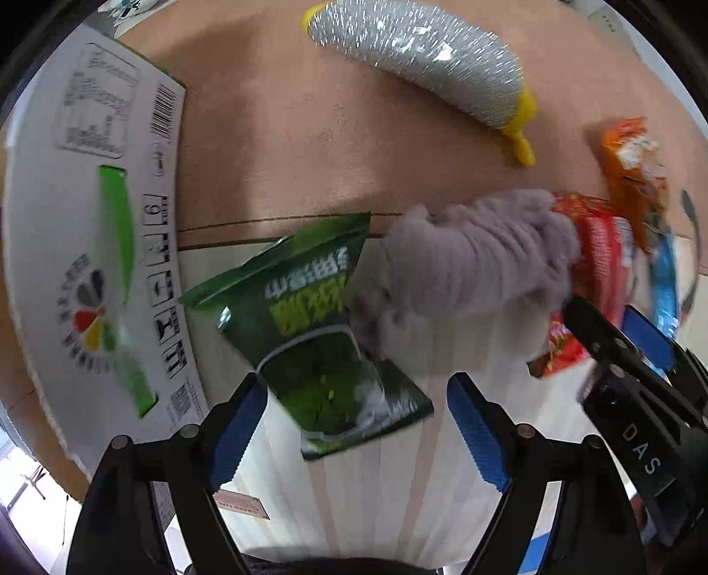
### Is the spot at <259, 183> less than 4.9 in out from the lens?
No

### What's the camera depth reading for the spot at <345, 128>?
About 5.9 in

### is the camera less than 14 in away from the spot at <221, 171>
Yes

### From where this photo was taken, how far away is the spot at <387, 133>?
About 5.9 in

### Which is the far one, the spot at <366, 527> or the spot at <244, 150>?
The spot at <366, 527>

